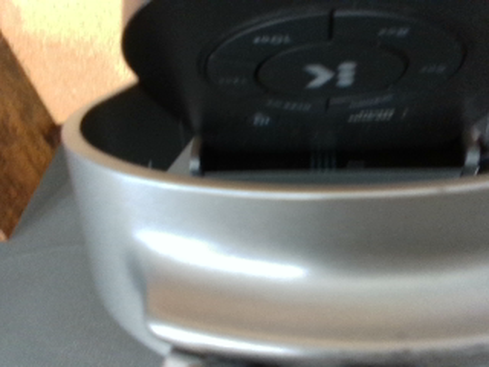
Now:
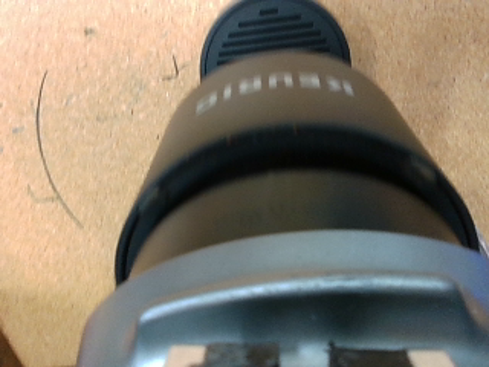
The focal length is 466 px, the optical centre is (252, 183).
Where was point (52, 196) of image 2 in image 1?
out of view
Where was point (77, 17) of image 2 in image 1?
out of view
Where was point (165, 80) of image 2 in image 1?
out of view
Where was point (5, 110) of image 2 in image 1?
out of view
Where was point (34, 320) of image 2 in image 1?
[59, 73]
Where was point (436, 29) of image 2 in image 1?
out of view
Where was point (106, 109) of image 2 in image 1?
out of view
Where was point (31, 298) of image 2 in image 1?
[54, 49]
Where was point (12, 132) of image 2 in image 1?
out of view
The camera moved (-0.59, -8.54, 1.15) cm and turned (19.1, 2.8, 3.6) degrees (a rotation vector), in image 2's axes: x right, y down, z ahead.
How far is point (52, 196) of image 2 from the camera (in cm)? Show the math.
In image 1: out of view, so can't triangulate
Estimated depth ≈ 46.2 cm
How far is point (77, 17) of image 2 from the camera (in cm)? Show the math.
In image 1: out of view, so can't triangulate
Estimated depth ≈ 38.1 cm
